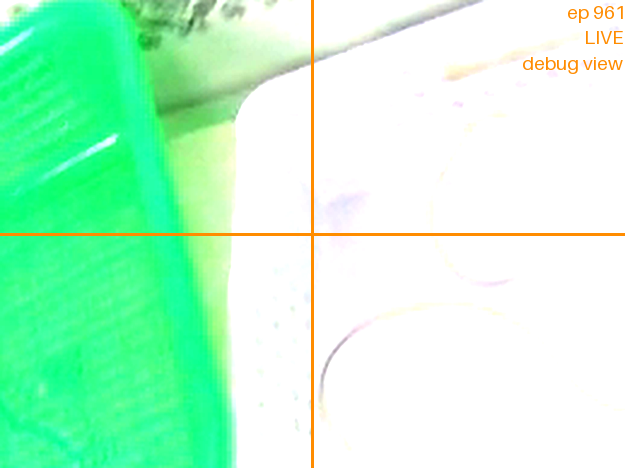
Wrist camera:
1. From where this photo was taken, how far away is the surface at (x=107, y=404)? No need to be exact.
Roughly 52 cm.
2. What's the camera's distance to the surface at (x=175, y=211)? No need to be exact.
Roughly 44 cm.
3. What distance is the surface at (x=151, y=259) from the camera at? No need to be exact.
Roughly 56 cm.
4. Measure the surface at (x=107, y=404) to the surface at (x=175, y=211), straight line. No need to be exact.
Roughly 14 cm.
